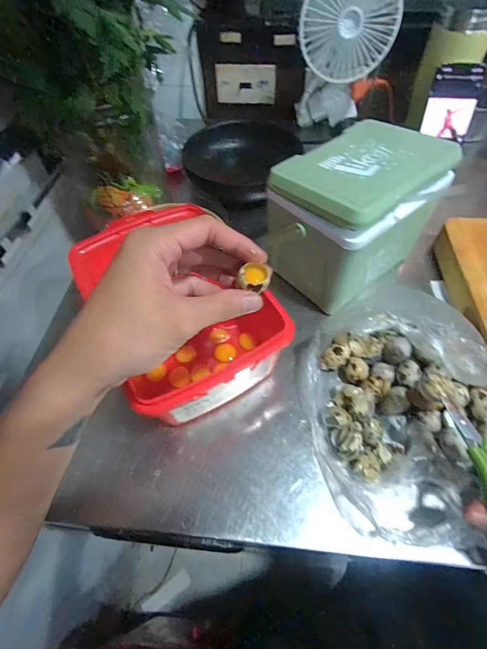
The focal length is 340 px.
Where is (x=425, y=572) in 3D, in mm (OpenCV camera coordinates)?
(280, 383, 519)

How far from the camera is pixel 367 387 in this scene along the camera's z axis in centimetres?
34.1

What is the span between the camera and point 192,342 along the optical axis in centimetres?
39.2

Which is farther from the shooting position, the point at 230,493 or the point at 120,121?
the point at 120,121

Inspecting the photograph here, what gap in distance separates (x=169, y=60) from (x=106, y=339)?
27.33 inches

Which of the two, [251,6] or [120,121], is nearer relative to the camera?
[120,121]

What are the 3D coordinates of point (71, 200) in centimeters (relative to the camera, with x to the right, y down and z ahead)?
(-25.5, -18.4, 50.0)

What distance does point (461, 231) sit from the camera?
43.3 cm

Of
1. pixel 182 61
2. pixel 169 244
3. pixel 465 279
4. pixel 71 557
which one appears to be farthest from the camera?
pixel 182 61

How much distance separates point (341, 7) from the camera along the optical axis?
47.4 centimetres

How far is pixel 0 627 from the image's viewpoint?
437 mm

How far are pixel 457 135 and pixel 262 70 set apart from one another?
0.388 meters

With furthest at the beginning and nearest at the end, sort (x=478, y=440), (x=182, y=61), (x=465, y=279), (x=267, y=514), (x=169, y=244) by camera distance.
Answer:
(x=182, y=61) > (x=465, y=279) > (x=267, y=514) > (x=478, y=440) > (x=169, y=244)

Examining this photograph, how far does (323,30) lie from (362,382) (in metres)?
0.512

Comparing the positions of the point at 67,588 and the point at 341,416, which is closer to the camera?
the point at 341,416

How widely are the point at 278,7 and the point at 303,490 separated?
0.753m

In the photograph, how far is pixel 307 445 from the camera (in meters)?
0.332

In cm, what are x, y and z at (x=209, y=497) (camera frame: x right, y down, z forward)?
(-3.2, 16.1, 31.2)

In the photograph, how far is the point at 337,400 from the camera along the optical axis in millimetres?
352

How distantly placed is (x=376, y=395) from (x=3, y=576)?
13.38 inches

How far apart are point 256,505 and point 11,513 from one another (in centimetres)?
18.9

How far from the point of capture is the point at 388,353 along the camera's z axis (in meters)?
0.351

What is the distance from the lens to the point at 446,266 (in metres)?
0.434
